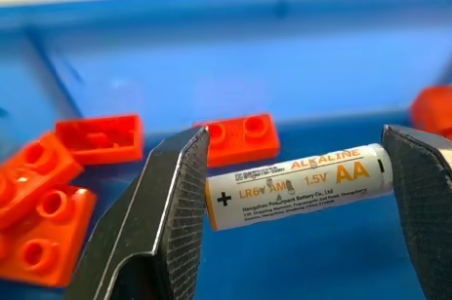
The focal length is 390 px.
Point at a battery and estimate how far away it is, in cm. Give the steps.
Pixel: (301, 186)
Edge pixels: (293, 160), (304, 213)
Span in the image = sqrt((304 - 293)**2 + (213 - 160)**2) = 54 px
Physical span ~ 1.4 cm
Depth = focal length * physical span / span in the image = 390 * 1.4 / 54 = 10.1 cm
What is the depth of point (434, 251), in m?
0.072
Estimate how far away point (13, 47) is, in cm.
11.2
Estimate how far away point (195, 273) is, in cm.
7.7
